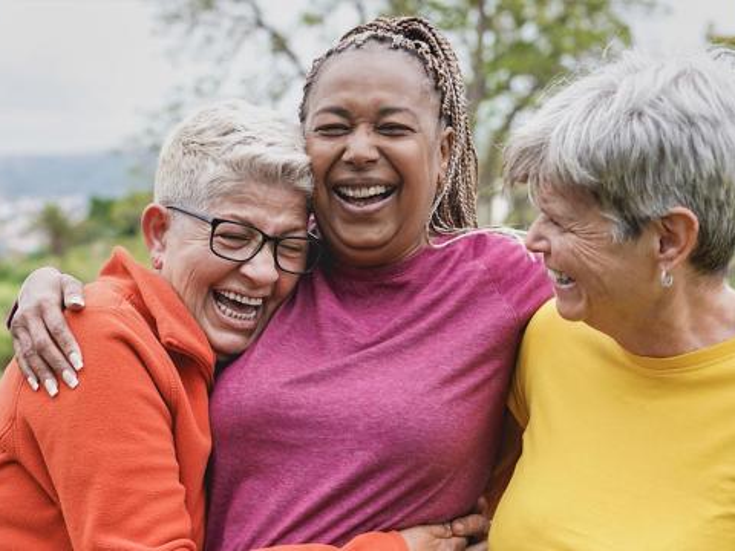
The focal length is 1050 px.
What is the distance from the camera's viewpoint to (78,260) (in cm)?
2456

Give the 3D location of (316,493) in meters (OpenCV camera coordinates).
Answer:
(-0.11, 0.47, 2.27)

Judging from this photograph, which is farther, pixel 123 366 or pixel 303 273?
pixel 303 273

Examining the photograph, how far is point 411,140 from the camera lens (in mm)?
2470

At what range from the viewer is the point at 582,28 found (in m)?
11.9

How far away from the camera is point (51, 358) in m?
2.08

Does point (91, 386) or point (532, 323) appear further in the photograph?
point (532, 323)

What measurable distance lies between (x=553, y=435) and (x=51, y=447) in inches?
41.0

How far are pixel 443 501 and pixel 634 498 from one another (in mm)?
459

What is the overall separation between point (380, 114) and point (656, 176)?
756 millimetres

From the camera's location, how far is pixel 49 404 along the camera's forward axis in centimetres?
207

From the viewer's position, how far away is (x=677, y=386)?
2.09 meters

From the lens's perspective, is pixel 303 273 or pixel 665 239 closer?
pixel 665 239

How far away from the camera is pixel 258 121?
241 cm

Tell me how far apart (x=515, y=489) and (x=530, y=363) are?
0.30 meters

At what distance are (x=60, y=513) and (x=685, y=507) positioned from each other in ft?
4.11

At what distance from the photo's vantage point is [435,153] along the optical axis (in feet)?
8.41

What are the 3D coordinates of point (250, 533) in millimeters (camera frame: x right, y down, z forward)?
(-256, 563, 2290)

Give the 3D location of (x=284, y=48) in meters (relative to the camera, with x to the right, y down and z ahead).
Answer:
(-0.96, -2.62, 12.11)

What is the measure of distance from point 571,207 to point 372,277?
2.18ft

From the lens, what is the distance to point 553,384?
2.33 meters
